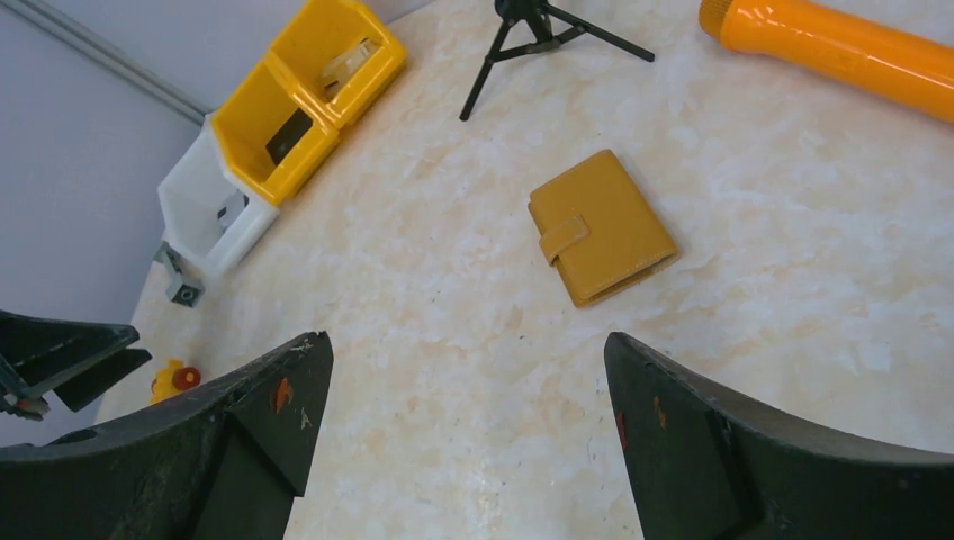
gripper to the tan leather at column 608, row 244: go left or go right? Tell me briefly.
Right, I think.

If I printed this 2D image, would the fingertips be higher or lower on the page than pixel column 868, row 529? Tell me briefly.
In the 2D image, the fingertips appear higher than pixel column 868, row 529.

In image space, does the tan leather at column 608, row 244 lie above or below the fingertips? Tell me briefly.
In the photo, the tan leather at column 608, row 244 is above the fingertips.

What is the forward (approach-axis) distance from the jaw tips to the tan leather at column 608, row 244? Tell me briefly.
I'd say 15.3 cm.

